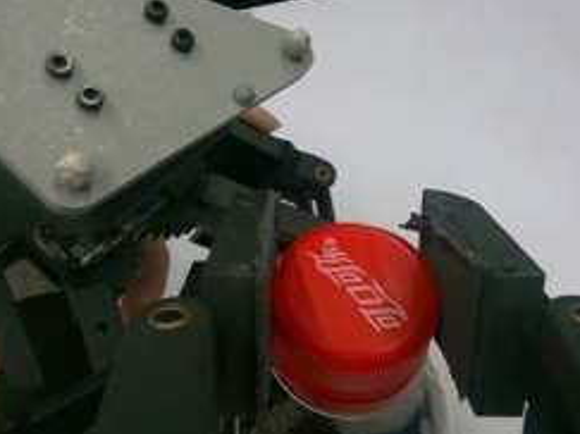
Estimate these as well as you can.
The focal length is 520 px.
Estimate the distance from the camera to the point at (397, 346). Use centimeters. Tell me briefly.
About 8.6 centimetres from the camera.

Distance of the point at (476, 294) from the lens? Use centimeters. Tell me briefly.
Maybe 7.9 centimetres.

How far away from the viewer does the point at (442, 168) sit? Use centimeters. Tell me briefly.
Roughly 34.7 centimetres from the viewpoint.

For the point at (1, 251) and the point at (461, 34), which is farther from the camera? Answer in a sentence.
That would be the point at (461, 34).

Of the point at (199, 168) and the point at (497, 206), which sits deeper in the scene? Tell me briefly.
the point at (497, 206)

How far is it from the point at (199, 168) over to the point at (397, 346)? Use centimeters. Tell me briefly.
Best guess: 12.4 centimetres.

